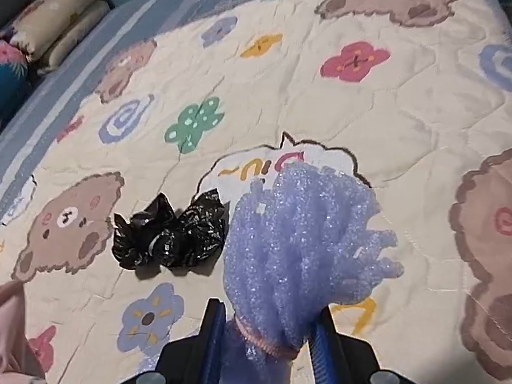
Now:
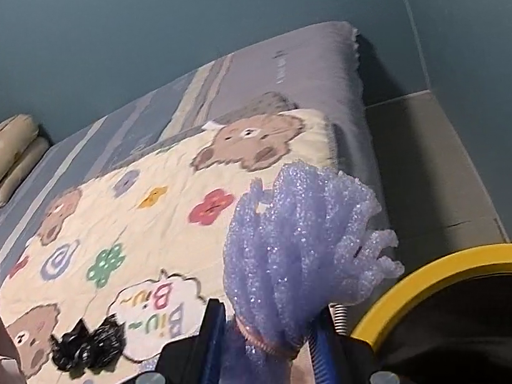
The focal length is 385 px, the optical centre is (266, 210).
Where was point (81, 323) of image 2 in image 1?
[160, 200]
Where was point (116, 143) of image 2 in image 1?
[194, 0]
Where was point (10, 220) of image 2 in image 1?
[62, 82]
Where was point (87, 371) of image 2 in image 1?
[165, 271]
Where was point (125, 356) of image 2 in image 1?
[229, 252]
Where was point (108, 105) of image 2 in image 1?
out of view
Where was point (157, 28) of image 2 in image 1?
out of view
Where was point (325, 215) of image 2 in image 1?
moved
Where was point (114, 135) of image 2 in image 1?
out of view
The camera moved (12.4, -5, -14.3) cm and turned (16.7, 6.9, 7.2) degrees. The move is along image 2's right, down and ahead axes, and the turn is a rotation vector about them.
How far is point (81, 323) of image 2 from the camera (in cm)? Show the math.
Match in image 1: (160, 200)
Lens distortion: too large to triangulate
Estimated depth ≈ 50.7 cm
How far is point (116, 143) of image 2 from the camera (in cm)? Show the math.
Match in image 1: (194, 0)
Lens distortion: too large to triangulate
Estimated depth ≈ 136.5 cm
